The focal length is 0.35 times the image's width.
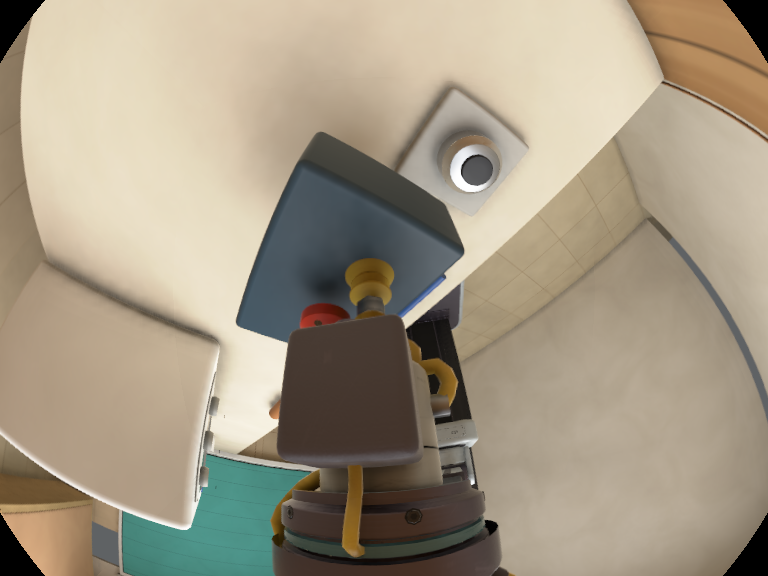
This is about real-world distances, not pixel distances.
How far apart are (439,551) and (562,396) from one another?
2102mm

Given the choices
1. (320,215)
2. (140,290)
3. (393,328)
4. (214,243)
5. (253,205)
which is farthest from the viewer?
(140,290)

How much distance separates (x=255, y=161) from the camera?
195 mm

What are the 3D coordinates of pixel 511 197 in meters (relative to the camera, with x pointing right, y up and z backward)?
(0.129, 0.091, -0.239)

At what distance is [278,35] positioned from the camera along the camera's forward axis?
4.74 inches

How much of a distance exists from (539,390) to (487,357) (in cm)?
63.2

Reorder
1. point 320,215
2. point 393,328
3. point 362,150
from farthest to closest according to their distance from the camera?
point 362,150 > point 320,215 > point 393,328

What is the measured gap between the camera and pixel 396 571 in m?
0.03

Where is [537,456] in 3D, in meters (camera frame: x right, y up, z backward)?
(1.137, -1.248, -1.483)

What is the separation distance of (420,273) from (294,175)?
0.08m

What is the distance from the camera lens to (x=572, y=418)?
4.583 ft

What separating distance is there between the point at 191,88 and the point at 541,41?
0.28 m

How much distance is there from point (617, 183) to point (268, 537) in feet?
12.07

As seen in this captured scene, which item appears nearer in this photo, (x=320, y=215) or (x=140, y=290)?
(x=320, y=215)

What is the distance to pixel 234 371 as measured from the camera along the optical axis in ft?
1.59

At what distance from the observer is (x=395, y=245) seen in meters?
0.12

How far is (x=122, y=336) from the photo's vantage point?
0.892 feet

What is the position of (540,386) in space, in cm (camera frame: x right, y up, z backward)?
(120.4, -75.8, -172.6)

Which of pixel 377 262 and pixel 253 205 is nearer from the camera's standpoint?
pixel 377 262

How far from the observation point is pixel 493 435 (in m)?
1.89

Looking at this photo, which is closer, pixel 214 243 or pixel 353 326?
pixel 353 326

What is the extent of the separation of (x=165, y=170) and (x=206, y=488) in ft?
8.21

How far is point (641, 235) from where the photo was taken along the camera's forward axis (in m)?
1.30
